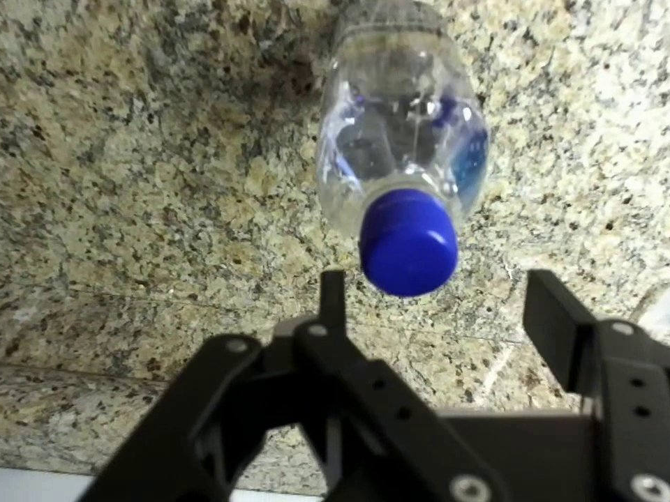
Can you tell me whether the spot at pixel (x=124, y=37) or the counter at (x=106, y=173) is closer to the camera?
the spot at pixel (x=124, y=37)
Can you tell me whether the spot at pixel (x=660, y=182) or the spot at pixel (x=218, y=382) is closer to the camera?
the spot at pixel (x=218, y=382)
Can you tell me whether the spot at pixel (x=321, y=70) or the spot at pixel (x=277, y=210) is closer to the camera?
the spot at pixel (x=321, y=70)
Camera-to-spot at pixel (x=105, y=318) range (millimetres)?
roughly 407 mm
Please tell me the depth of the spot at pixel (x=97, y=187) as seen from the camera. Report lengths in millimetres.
roughly 358 mm
